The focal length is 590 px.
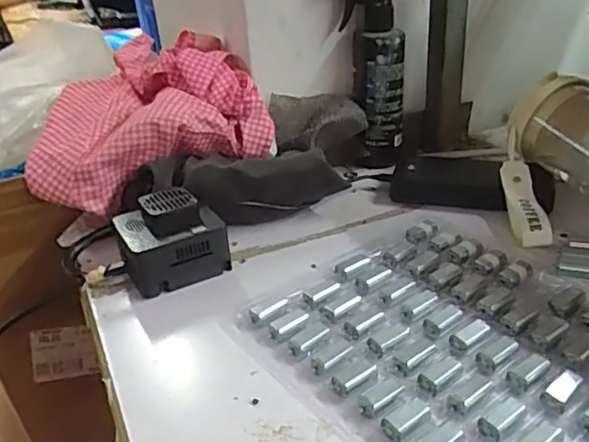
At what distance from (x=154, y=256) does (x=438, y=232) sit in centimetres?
24.3

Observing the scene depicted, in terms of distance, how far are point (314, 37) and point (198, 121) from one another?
0.573ft

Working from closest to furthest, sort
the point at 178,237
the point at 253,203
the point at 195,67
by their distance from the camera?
the point at 178,237 → the point at 253,203 → the point at 195,67

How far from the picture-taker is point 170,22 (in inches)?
31.69

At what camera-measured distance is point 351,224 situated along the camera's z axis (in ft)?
1.82

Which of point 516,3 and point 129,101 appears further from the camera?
point 516,3

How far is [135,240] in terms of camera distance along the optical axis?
0.47 meters

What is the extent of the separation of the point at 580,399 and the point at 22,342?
21.10 inches

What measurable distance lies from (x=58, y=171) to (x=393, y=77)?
0.35 meters

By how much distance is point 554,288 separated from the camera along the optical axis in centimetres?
43.5

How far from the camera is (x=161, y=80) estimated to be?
63.3 centimetres

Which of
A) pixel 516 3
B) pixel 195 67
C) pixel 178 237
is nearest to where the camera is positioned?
pixel 178 237

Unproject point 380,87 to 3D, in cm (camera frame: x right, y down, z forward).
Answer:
(9.3, -14.3, 63.2)

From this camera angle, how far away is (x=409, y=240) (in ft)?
1.66

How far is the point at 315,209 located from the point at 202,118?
0.461ft

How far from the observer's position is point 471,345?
1.260 ft

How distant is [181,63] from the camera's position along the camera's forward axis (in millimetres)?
618

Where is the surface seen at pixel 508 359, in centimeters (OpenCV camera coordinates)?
(13.8, 8.9, 36.9)

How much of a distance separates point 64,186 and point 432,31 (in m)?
0.42

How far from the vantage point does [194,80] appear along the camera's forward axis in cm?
60.3

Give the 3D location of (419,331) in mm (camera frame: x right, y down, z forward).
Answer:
(87, 77, 402)

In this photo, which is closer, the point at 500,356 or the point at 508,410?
the point at 508,410

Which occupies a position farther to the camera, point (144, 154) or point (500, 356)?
point (144, 154)
